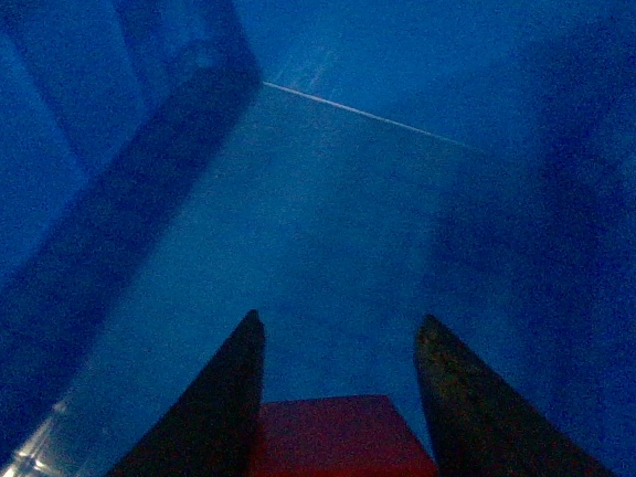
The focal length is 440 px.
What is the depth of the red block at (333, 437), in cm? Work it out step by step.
Real span ≈ 3.0 cm
Edge pixels: (257, 437), (416, 437)
Span in the image = 416 - 257 = 159 px
Depth = focal length × real span / span in the image = 440 × 3.0 / 159 = 8.3 cm
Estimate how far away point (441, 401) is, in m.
0.084
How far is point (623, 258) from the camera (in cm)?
26.4
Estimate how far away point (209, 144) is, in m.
0.320
